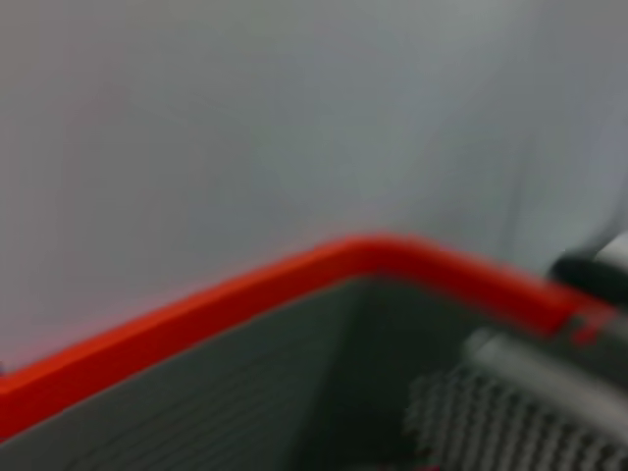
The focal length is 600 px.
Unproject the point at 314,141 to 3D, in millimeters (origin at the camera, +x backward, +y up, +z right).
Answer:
(-310, 51, 3)

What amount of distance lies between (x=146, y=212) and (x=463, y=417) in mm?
221

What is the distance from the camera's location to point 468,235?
0.477 meters

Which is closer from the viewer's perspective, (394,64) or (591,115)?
(394,64)

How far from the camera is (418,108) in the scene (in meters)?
0.364

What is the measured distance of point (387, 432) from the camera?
0.391 meters

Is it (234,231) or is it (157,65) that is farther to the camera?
(234,231)

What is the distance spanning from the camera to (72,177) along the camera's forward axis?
0.225 metres

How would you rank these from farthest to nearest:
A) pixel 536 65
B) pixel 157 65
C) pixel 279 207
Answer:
pixel 536 65 → pixel 279 207 → pixel 157 65

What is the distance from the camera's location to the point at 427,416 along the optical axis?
0.369 meters

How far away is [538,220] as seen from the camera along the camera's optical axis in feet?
1.887

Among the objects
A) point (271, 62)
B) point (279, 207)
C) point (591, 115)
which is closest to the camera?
point (271, 62)

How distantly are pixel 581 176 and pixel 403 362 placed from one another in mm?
383

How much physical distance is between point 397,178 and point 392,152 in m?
0.021

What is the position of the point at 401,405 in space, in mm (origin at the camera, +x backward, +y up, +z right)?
(-378, -105, 59)

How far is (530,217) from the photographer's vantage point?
0.559 metres

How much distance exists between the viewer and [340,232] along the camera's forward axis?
0.357 meters

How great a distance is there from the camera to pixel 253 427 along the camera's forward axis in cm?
35.0

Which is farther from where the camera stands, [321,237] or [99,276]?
[321,237]

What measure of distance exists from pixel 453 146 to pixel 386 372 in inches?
6.31

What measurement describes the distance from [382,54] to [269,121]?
0.270ft

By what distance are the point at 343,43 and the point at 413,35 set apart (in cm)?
5.7

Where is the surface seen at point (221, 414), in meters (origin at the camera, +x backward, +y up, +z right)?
(-0.326, -0.095, -0.047)
